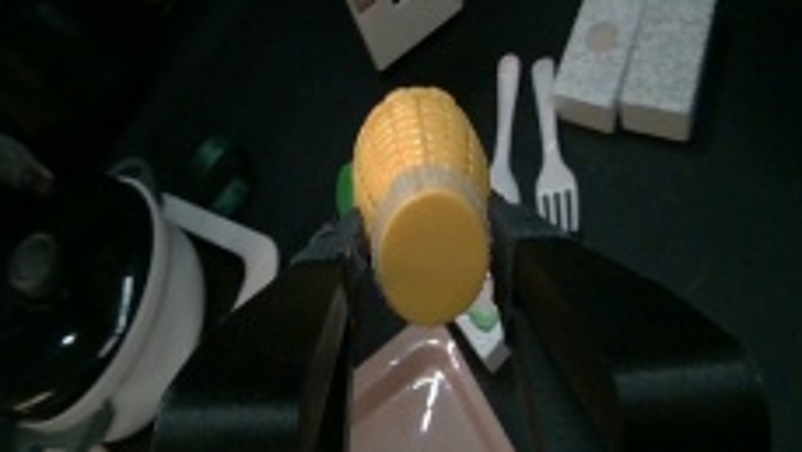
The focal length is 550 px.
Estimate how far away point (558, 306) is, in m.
0.09
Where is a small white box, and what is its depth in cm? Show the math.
Position in the image: (593, 64)
Endpoints: (567, 46), (628, 60)
Size in the image = sqrt((628 - 567)^2 + (60 - 46)^2) = 63 px
Actual size ≈ 3.7 cm
Distance = focal length * actual size / size in the image = 550 * 3.7 / 63 = 32.3 cm
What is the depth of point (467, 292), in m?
0.11
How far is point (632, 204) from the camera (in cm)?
29.9
